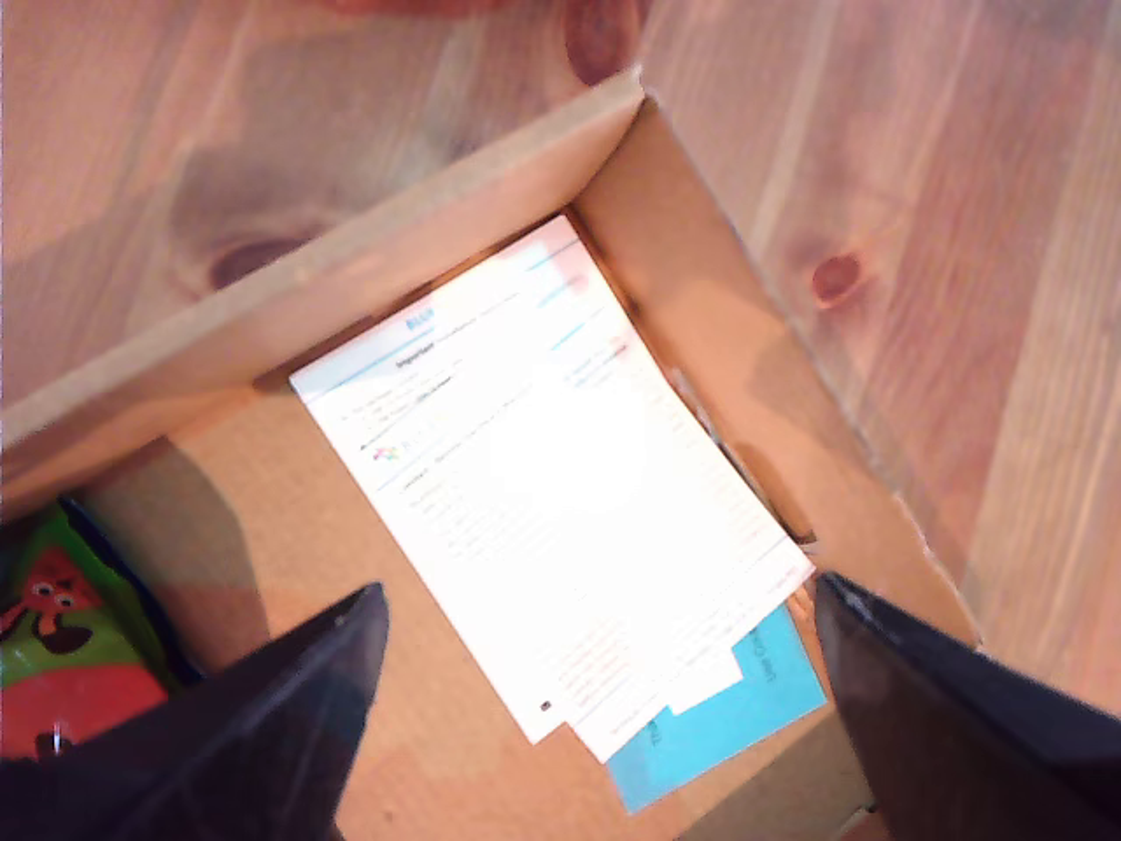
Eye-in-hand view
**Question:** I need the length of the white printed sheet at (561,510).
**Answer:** It measures roughly 4.8 in.

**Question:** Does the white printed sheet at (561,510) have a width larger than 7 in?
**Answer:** no

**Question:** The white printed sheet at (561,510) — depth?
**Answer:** Around 7.6 in.

